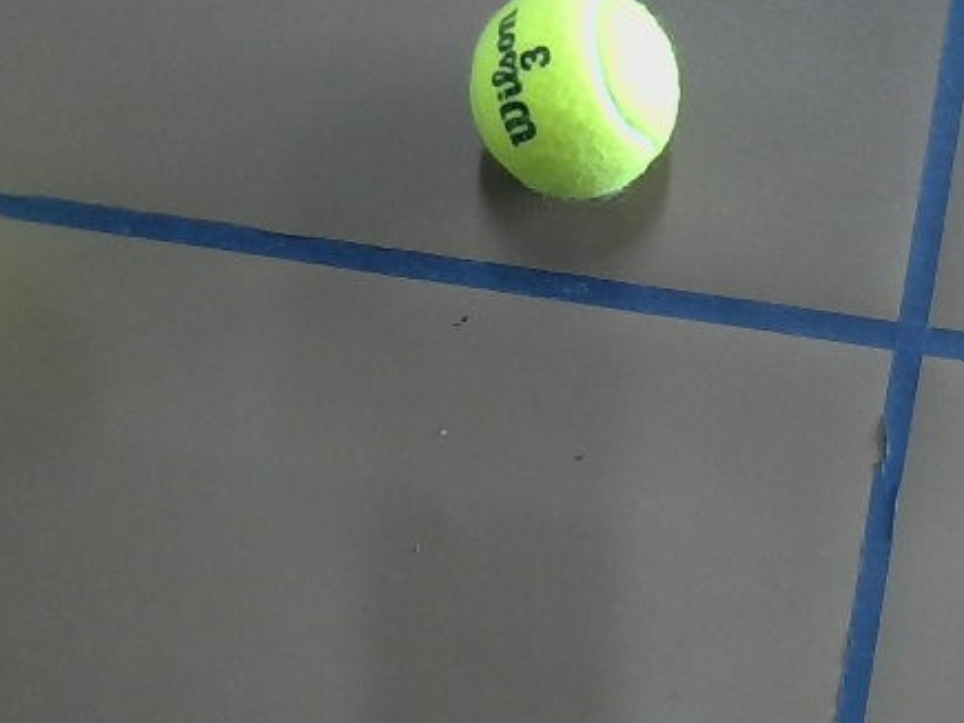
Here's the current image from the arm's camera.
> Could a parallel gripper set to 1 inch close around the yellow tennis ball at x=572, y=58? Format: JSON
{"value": false}
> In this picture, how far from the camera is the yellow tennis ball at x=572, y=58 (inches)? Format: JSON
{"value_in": 11.8}
